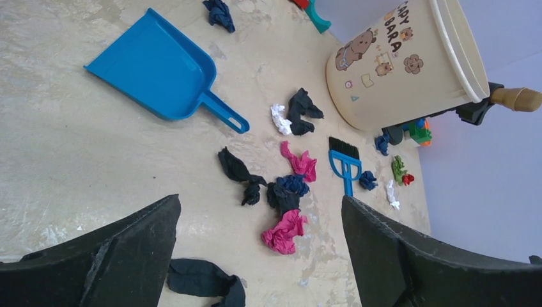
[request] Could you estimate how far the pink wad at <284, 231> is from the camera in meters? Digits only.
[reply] 0.374
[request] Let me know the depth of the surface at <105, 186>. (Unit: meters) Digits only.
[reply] 0.266
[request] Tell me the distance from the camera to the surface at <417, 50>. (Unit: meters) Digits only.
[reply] 0.452
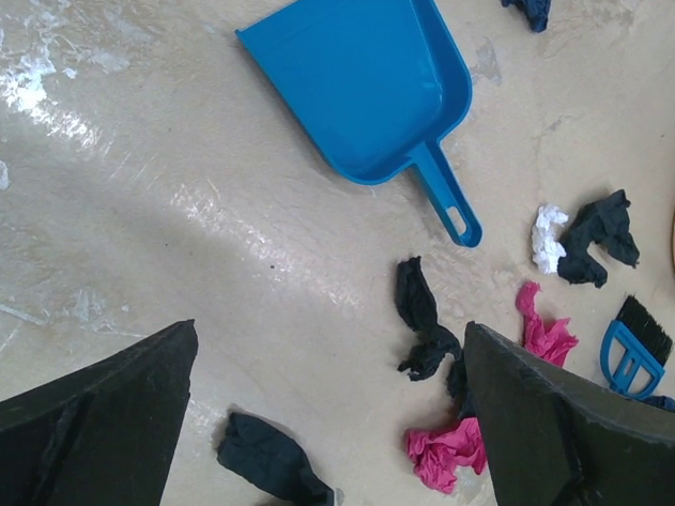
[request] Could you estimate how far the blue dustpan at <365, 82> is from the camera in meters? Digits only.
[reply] 0.287
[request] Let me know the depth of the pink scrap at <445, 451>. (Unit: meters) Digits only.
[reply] 0.318
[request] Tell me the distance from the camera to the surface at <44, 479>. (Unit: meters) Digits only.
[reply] 0.075
